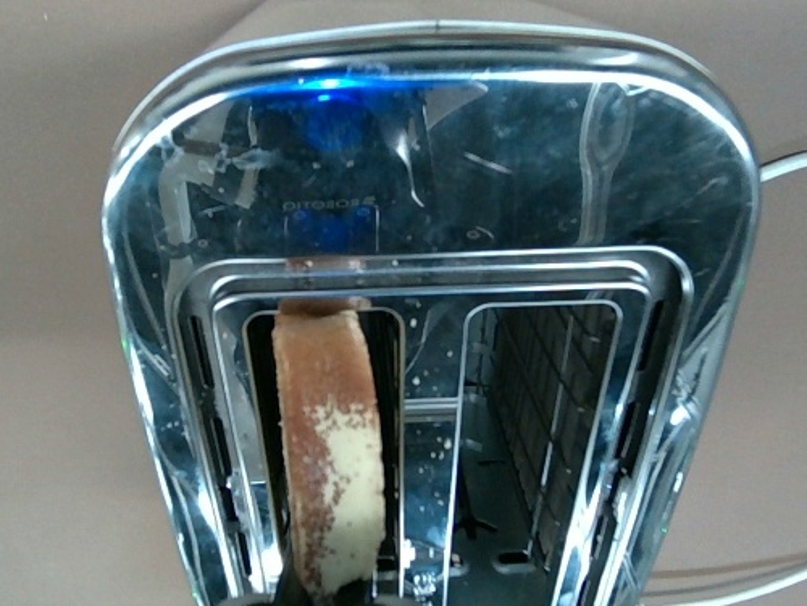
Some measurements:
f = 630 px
| grip width for the bread | 1.9 cm. |
| the bread depth (from camera) | 11.8 cm. |
| the bread overall length | 6.1 cm. |
